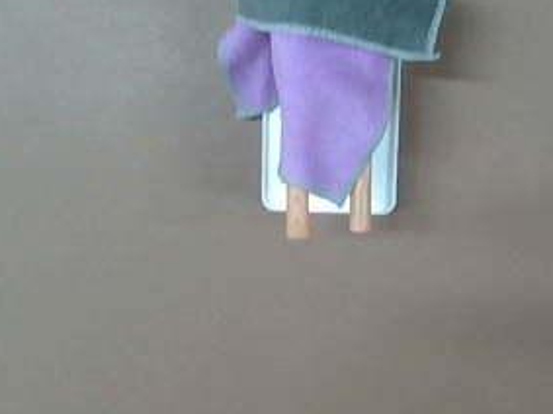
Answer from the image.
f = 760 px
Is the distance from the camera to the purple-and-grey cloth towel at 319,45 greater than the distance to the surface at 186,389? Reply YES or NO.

NO

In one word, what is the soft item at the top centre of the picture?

Cloth

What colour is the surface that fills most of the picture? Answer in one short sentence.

The surface is brown.

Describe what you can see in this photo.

A purple and dark grey cloth with stitched grey edges lies over a pale, rounded-corner tray or board near the top of the picture. Two light wooden stick-like ends poke out from under the cloth, past the tray's lower edge. The rest of the view is a plain brown surface.

